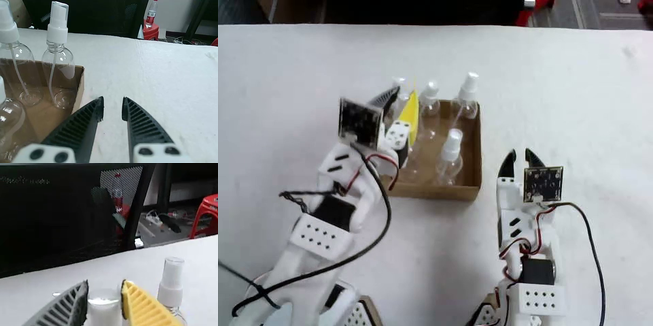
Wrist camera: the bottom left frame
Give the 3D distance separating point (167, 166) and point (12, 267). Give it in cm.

around 155.0 centimeters

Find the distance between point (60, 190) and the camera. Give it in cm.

around 47.3 centimeters

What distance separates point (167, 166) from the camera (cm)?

around 182.2 centimeters

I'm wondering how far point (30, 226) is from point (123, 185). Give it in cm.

around 22.1 centimeters

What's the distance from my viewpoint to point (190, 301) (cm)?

around 38.1 centimeters

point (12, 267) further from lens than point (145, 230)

no

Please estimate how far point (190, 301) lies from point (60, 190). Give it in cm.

around 30.9 centimeters

